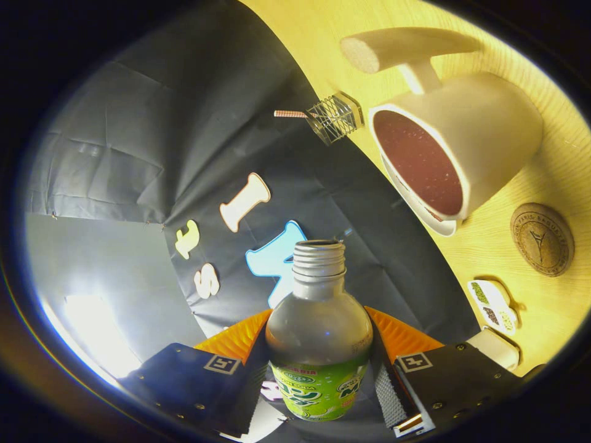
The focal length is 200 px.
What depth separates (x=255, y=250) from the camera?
0.84 meters

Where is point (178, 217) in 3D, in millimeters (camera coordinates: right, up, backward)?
(-843, 41, -1273)

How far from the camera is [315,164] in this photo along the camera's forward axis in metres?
0.76

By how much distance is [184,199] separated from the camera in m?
1.19

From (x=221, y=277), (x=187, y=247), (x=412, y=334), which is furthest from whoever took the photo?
(x=187, y=247)

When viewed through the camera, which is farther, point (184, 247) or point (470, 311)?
point (184, 247)

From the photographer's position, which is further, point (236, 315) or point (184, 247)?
point (184, 247)

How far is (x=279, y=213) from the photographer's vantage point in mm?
806

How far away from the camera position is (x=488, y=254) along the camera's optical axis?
197 mm

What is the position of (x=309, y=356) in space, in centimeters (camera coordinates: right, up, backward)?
(0.4, -7.9, -8.1)

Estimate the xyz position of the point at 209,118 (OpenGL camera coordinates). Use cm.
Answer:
(-40.6, 53.5, -74.6)

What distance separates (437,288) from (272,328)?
0.60 m

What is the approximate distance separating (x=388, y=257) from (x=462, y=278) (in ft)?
0.81

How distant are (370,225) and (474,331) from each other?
0.58 meters

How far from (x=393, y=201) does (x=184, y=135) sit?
963 millimetres

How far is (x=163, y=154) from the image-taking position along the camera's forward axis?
82.2 centimetres

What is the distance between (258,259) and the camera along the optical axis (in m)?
0.82

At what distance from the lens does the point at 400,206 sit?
1.877 ft

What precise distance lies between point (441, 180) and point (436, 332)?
662mm

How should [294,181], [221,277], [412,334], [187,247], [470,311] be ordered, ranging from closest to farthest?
[412,334], [470,311], [294,181], [221,277], [187,247]

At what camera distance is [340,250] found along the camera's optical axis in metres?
0.10

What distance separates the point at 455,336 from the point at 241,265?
3.014 ft
